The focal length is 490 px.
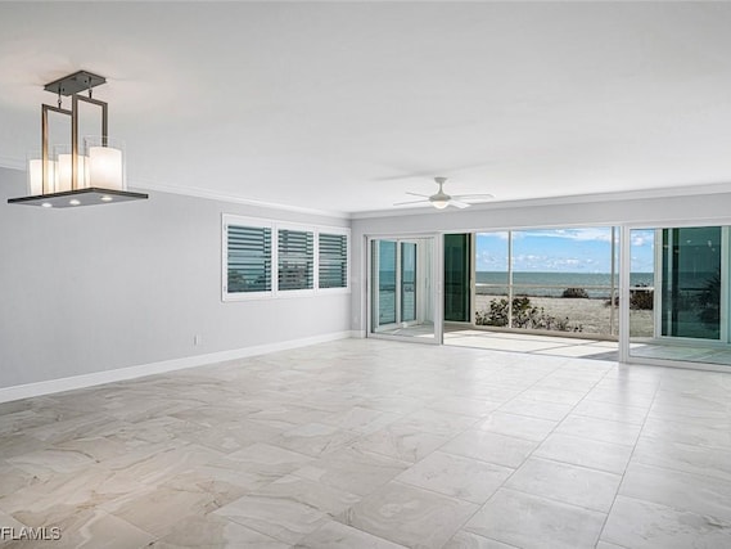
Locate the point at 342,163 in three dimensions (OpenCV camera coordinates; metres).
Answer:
(-0.24, -1.15, 5.14)

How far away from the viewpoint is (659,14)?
2.09 meters

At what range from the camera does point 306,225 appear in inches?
338

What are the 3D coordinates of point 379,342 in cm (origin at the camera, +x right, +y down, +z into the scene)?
(26, 123, 892)

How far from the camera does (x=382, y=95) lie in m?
3.15

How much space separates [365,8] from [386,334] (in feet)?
25.0

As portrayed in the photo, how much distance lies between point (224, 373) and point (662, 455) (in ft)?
15.9

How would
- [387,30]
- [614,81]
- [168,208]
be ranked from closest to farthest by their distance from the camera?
[387,30] < [614,81] < [168,208]

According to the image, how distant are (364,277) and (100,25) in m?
7.36

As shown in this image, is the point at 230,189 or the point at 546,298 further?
the point at 546,298

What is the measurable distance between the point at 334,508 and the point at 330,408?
198cm

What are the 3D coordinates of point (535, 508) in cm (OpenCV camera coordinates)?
(94, 130, 270)

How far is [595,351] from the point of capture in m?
8.10

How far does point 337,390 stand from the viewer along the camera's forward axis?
5.41 m

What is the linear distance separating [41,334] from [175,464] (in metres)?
2.84

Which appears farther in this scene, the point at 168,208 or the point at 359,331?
the point at 359,331

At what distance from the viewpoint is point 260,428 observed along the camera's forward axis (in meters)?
4.12

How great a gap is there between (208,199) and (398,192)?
267 centimetres

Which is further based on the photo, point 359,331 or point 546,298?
point 546,298

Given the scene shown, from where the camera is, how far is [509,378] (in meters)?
5.99

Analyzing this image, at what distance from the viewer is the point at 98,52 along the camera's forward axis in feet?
8.47

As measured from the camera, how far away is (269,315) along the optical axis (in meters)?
7.87

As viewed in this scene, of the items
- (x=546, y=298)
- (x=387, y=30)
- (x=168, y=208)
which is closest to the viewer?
(x=387, y=30)
